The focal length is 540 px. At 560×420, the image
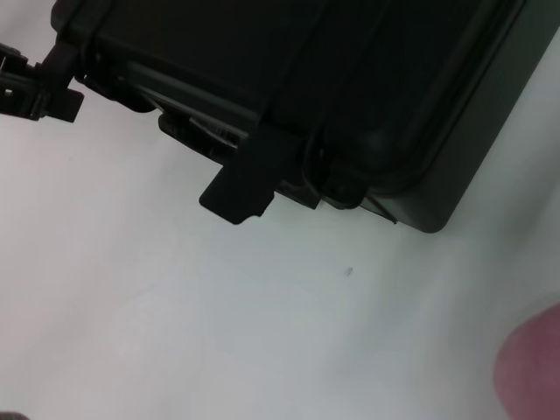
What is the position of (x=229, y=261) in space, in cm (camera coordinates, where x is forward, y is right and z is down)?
(35.7, -2.4, 3.7)

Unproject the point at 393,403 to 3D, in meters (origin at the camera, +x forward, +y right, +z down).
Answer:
(0.295, 0.069, 0.107)

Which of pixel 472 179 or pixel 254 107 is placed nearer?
pixel 254 107

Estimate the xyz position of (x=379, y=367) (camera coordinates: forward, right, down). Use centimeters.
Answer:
(30.1, 6.3, 8.9)

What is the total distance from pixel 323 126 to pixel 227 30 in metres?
0.073

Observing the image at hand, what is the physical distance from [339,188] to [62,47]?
0.167 metres

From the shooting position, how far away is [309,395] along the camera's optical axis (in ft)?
1.024

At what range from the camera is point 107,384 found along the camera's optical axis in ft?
1.221

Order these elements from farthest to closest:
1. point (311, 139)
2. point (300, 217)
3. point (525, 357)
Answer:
point (300, 217), point (525, 357), point (311, 139)

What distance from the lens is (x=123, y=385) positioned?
366 mm

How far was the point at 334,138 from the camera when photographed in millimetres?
211

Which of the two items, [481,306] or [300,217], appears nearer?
[481,306]

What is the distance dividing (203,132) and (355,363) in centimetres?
16.6

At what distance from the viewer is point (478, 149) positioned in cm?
27.7

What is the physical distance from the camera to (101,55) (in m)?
0.288

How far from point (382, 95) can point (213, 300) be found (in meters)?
0.195

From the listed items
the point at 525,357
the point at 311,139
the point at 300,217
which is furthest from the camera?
the point at 300,217

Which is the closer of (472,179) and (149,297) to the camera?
(472,179)

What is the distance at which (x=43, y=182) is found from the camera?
47.1cm

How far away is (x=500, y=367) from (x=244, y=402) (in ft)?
0.475

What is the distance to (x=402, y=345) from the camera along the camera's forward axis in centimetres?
30.0

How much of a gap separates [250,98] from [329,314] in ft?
0.479

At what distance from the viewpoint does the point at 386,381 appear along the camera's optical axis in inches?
11.75
